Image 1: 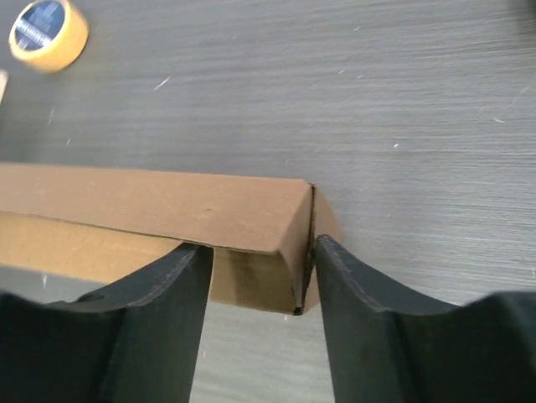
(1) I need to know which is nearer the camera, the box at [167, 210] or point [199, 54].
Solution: box at [167, 210]
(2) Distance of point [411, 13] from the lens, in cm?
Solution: 36.3
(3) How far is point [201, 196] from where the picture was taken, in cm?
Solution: 15.3
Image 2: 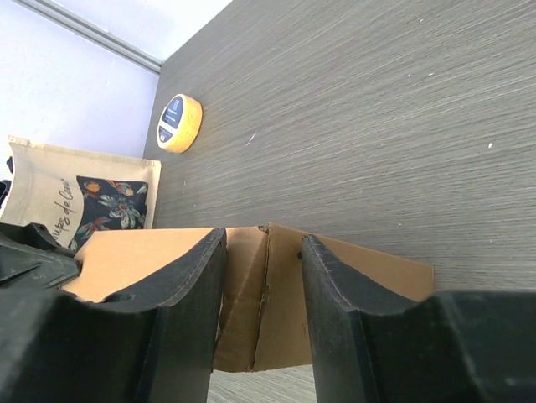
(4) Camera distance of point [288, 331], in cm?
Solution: 15.0
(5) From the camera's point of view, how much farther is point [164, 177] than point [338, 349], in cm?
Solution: 60.3
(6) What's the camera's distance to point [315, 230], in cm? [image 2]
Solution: 35.3
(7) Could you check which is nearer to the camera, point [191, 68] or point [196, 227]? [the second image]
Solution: point [196, 227]
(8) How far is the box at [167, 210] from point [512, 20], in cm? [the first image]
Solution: 39.3
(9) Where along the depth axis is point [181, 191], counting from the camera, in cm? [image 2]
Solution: 60.5
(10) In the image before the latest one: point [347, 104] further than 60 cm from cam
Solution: No.
